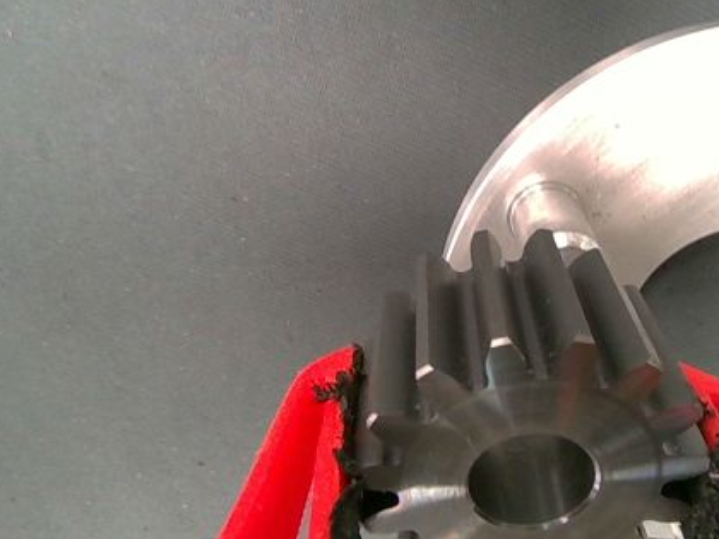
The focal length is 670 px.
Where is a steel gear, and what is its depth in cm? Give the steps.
Position in the image: (529, 414)
Edge pixels: (362, 413), (701, 413)
Apparent size = 701 - 362 = 339 px
Actual size ~ 3.8 cm
Distance = focal length * actual size / apparent size = 670 * 3.8 / 339 = 7.5 cm
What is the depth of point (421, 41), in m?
0.13
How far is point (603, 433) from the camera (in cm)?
7.4
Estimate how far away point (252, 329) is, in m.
0.15
